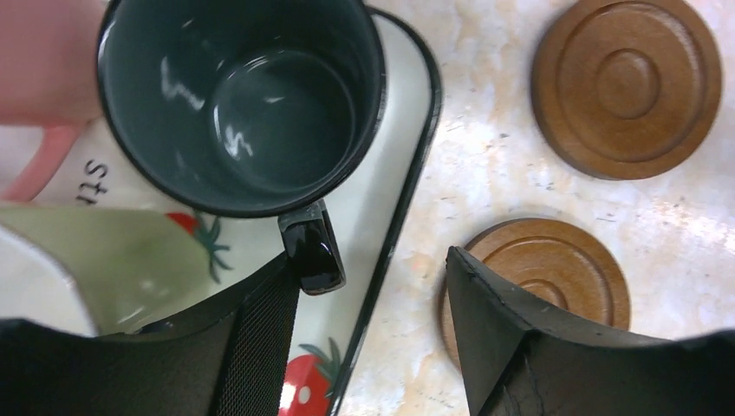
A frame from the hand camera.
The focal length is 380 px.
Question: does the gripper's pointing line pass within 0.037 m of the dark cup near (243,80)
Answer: No

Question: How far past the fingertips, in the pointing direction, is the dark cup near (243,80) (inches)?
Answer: 2.3 in.

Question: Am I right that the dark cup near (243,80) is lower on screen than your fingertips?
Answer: No.

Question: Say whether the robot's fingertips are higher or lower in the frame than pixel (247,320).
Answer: The robot's fingertips are higher in the frame.

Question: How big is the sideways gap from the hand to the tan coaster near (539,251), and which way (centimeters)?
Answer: 9.4 cm to the right, roughly.

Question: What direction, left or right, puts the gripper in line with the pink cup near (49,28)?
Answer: Should be left.

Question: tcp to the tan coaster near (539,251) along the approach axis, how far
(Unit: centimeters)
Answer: 3.6 cm in the pointing direction.

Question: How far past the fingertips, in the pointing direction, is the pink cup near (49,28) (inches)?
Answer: About 2.9 in, forward only.

